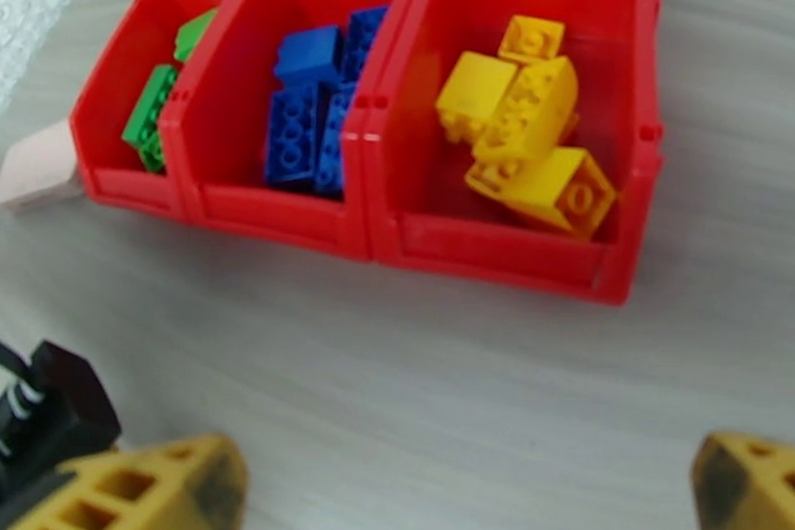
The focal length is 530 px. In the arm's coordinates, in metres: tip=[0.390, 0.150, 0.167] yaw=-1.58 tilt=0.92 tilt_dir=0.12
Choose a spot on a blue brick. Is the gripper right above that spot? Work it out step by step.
Blue brick: pixel (365, 21)
Spot straight below the gripper: (536, 450)
Error right in the image ≈ -0.094 m
Error up in the image ≈ 0.253 m
Image right, in the arm's axes = (cos(yaw), sin(yaw)) = (cos(-1.58), sin(-1.58)) = (-0.009, -1.000)
Image up, in the arm's axes = (-sin(yaw), cos(yaw)) = (1.000, -0.009)
Move = error right × image right + error up × image up = -0.094 × (-0.009, -1.000) + 0.253 × (1.000, -0.009) = (0.254, 0.092) m
Target = tip + move = (0.390, 0.150) + (0.254, 0.092) = (0.644, 0.242) m
Length of the move = √(0.254² + 0.092²) = 0.270 m
Lined up (within 0.02 m)? 0.270 ≥ 0.02, so no
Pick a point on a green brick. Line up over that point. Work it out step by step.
Green brick: pixel (140, 126)
Spot straight below the gripper: (536, 450)
Error right in the image ≈ -0.262 m
Error up in the image ≈ 0.193 m
Image right, in the arm's axes = (cos(yaw), sin(yaw)) = (cos(-1.58), sin(-1.58)) = (-0.009, -1.000)
Image up, in the arm's axes = (-sin(yaw), cos(yaw)) = (1.000, -0.009)
Move = error right × image right + error up × image up = -0.262 × (-0.009, -1.000) + 0.193 × (1.000, -0.009) = (0.195, 0.260) m
Target = tip + move = (0.390, 0.150) + (0.195, 0.260) = (0.585, 0.410) m
Length of the move = √(0.195² + 0.260²) = 0.325 m
Already lined up (within 0.02 m)? 0.325 ≥ 0.02, so no
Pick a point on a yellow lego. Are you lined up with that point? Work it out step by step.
Yellow lego: pixel (480, 79)
Spot straight below the gripper: (536, 450)
Error right in the image ≈ -0.018 m
Error up in the image ≈ 0.183 m
Image right, in the arm's axes = (cos(yaw), sin(yaw)) = (cos(-1.58), sin(-1.58)) = (-0.009, -1.000)
Image up, in the arm's axes = (-sin(yaw), cos(yaw)) = (1.000, -0.009)
Move = error right × image right + error up × image up = -0.018 × (-0.009, -1.000) + 0.183 × (1.000, -0.009) = (0.183, 0.016) m
Target = tip + move = (0.390, 0.150) + (0.183, 0.016) = (0.573, 0.166) m
Length of the move = √(0.183² + 0.016²) = 0.184 m
Lined up (within 0.02 m)? 0.184 ≥ 0.02, so no
